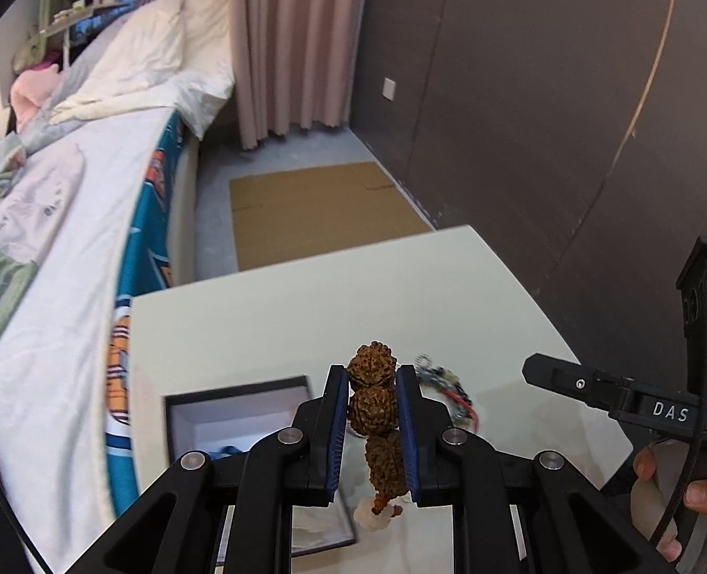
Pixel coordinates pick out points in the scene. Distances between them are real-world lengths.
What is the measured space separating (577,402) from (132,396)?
42.9cm

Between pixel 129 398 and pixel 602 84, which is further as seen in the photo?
pixel 602 84

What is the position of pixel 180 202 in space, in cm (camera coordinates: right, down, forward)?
(-44.9, -21.7, 72.4)

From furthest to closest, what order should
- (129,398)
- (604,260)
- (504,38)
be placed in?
(504,38) > (604,260) > (129,398)

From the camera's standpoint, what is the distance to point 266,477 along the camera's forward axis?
6.3 centimetres

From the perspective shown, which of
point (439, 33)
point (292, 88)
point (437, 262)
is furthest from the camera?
point (292, 88)

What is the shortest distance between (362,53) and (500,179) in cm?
110.1

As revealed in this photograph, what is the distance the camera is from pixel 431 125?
1.009 meters

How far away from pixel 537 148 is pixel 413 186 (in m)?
0.628

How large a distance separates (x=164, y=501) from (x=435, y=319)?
0.295 meters

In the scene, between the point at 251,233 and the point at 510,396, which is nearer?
the point at 510,396

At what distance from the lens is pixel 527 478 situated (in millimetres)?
61

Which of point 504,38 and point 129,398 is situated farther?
point 504,38

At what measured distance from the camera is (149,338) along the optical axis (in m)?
0.269

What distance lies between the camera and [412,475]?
7.0cm

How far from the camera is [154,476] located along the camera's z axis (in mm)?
185

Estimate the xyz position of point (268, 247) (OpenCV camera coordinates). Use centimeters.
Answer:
(-27.7, -12.7, 101.1)

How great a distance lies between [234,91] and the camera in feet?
3.677

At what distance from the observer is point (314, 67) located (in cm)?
128.9

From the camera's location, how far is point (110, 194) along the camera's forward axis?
429 millimetres

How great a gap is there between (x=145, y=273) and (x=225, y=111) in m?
1.320

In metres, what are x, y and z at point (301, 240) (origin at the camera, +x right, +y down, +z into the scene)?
(-0.172, -0.154, 1.045)

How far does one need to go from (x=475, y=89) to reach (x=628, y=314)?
0.727 metres
